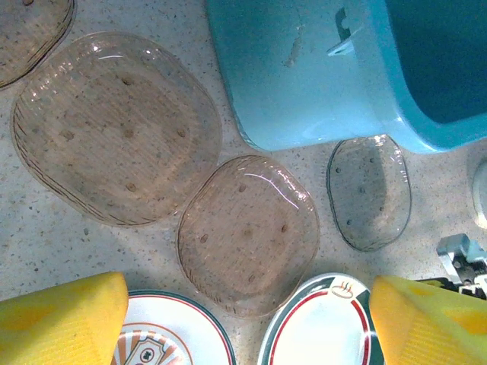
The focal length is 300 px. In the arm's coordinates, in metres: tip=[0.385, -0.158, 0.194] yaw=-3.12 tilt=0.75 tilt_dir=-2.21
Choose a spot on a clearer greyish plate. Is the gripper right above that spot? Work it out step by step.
Clearer greyish plate: at (369, 190)
Going straight down, the gripper lands at: (142, 240)
Error right in the picture ≈ 0.279 m
Error up in the picture ≈ 0.053 m
Picture right, in the arm's axes = (cos(yaw), sin(yaw)) = (cos(-3.12), sin(-3.12)) = (-1.000, -0.022)
Picture up, in the arm's axes = (-sin(yaw), cos(yaw)) = (0.022, -1.000)
Move = error right * picture right + error up * picture up = 0.279 * (-1.000, -0.022) + 0.053 * (0.022, -1.000) = (-0.278, -0.059) m
New position = tip + move = (0.385, -0.158) + (-0.278, -0.059) = (0.107, -0.217) m
Distance to move = sqrt((-0.278)^2 + (-0.059)^2) = 0.284 m
Lined up (within 0.02 m)? 0.284 >= 0.02, so no
